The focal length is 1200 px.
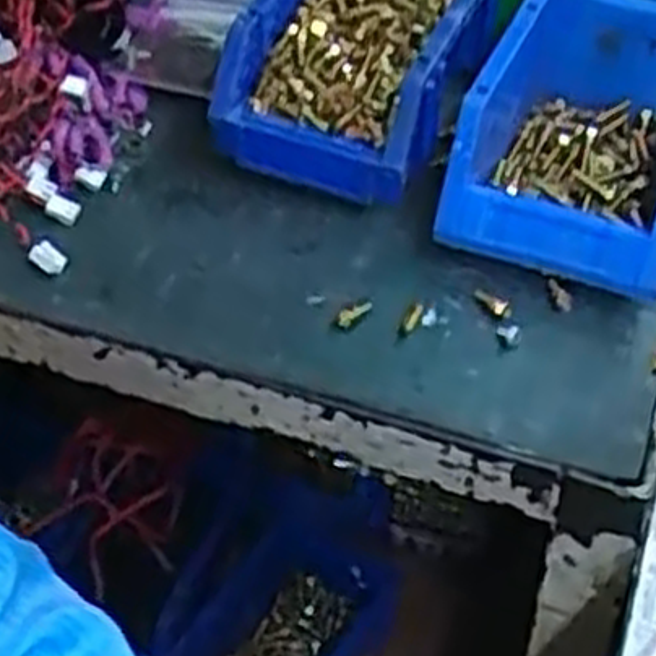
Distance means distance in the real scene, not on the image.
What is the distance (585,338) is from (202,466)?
16.19 inches

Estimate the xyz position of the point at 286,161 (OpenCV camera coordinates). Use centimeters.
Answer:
(-2.0, -8.1, 58.5)

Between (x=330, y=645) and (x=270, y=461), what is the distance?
135 millimetres

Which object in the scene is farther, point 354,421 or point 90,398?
point 90,398

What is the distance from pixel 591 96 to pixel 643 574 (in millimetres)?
320

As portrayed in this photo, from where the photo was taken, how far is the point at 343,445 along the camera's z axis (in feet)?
1.72

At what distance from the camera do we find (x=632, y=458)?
1.589ft

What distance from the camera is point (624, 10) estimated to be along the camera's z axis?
0.60 meters

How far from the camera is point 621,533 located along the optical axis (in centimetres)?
49.3

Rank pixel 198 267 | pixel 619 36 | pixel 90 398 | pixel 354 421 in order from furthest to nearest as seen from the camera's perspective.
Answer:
1. pixel 90 398
2. pixel 619 36
3. pixel 198 267
4. pixel 354 421

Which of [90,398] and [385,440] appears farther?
[90,398]

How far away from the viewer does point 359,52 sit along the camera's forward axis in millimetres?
599

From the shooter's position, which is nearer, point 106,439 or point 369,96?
point 369,96

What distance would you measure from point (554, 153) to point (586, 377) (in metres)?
0.13

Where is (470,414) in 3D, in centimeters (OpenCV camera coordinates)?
(5.9, 3.6, 50.1)

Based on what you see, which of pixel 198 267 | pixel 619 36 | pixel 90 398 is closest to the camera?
pixel 198 267

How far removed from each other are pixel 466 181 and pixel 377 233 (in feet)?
0.18

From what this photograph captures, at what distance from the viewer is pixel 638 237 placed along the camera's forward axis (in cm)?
52.9

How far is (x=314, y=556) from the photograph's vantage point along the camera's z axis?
87.5cm

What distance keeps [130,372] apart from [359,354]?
103 mm

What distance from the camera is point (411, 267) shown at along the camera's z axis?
56.1cm

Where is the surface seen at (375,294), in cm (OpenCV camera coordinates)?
(2.2, -1.5, 55.1)

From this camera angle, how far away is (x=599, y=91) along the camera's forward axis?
689mm
